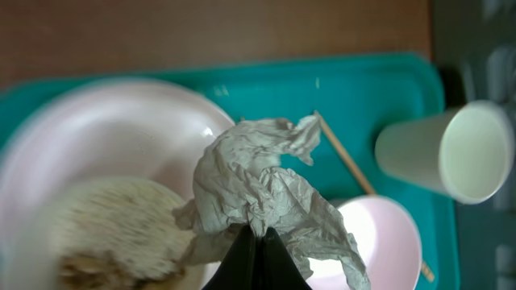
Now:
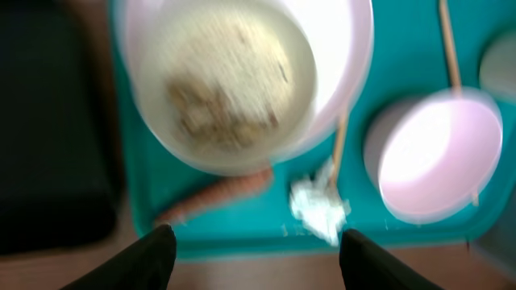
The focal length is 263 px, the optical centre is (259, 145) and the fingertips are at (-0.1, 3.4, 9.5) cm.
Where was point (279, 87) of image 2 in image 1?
[175, 233]
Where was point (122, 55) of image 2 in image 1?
out of view
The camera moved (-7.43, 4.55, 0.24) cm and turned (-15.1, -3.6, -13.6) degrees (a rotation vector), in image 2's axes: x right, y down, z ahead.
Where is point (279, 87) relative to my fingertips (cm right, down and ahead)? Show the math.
In image 1: (175, 233)
Lens distortion: small
With the camera's turn undone = (175, 233) rotated by (15.1, 3.6, 13.6) degrees = (187, 142)
Disparity in x = 187 - 279 = -92 px
Pixels from centre = 187 - 259 = -72 px
Depth = (focal length · move right - pixels from centre · move ahead) / disparity = (263 · (-7.43) - (-72) · 0.24) / (-92) = (-1954.09 - (-17.28)) / (-92) = -1936.81 / (-92) = 21.1 cm
Right of the camera = (x - centre x) · depth / focal length = (279 - 259) · 21.1 / 263 = 1.6 cm
Down from the camera = (y - centre y) · depth / focal length = (87 - 145) · 21.1 / 263 = -4.7 cm
Offset = (right, down, depth) - fingertips = (1.6, -4.7, 21.1) - (-0.1, 3.4, 9.5) = (1.7, -8.1, 11.6) cm
Would closing now pinch that exact spot? no
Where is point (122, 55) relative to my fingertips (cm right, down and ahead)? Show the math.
In image 1: out of view, so can't triangulate
Depth by eye ≈ 18.8 cm
Right of the camera = (x - centre x) · depth / focal length = (122 - 259) · 18.8 / 263 = -9.8 cm
Down from the camera = (y - centre y) · depth / focal length = (55 - 145) · 18.8 / 263 = -6.4 cm
Offset = (right, down, depth) - fingertips = (-9.8, -6.4, 18.8) - (-0.1, 3.4, 9.5) = (-9.7, -9.8, 9.3) cm
Would closing now pinch that exact spot? no
